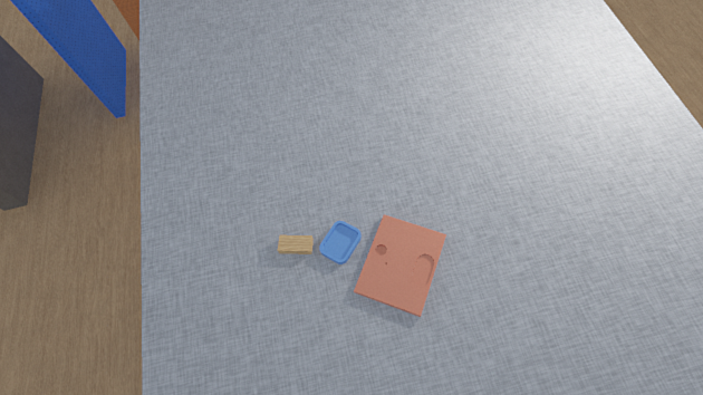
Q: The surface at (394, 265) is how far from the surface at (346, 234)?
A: 11.3 cm
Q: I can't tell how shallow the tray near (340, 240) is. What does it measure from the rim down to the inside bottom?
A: 0.8 cm
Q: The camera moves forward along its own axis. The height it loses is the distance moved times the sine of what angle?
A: 63 deg
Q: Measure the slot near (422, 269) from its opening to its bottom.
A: 0.4 cm
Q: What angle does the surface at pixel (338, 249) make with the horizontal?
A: 1 deg
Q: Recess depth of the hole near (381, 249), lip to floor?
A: 0.8 cm
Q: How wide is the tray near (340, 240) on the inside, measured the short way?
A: 5.0 cm
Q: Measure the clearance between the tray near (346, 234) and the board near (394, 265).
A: 2.6 cm
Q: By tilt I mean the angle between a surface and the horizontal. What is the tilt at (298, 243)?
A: 0 deg
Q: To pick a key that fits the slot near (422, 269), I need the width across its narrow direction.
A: 3.3 cm
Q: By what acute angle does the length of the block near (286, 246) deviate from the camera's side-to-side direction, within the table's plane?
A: 3 deg
